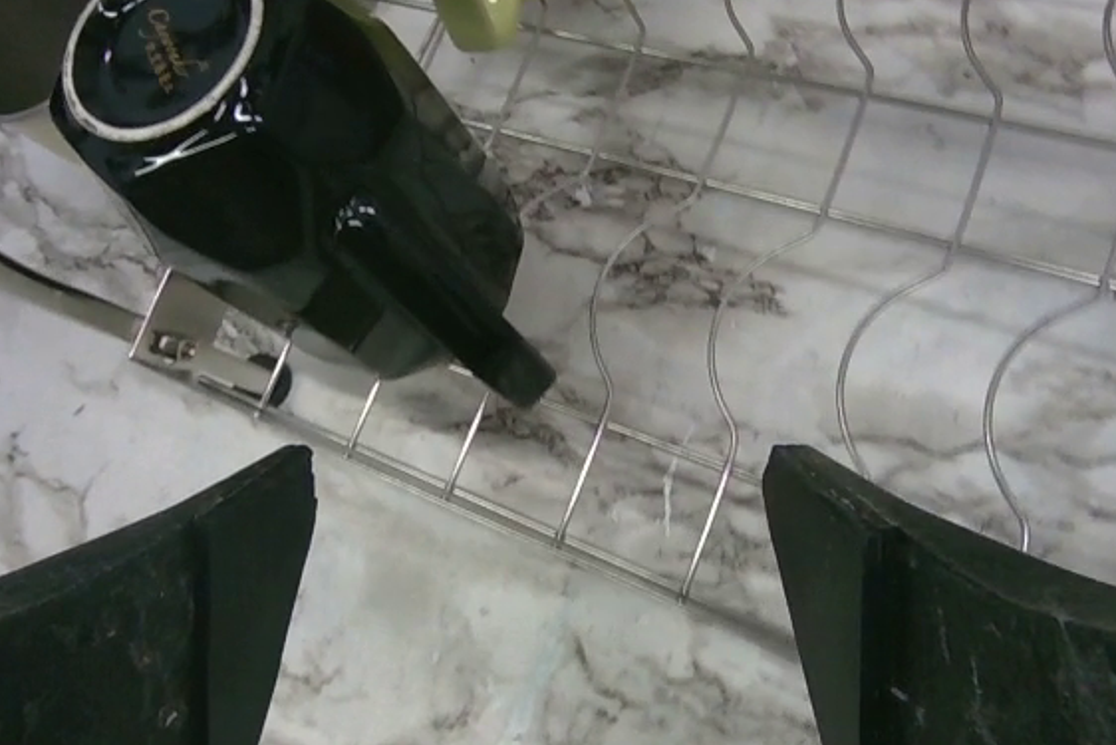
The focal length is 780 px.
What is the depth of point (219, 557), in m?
0.11
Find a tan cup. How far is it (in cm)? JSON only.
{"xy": [12, 36], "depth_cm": 30.4}
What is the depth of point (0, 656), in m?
0.07
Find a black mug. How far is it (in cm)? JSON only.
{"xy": [279, 142], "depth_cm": 15.5}
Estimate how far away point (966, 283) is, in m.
0.26
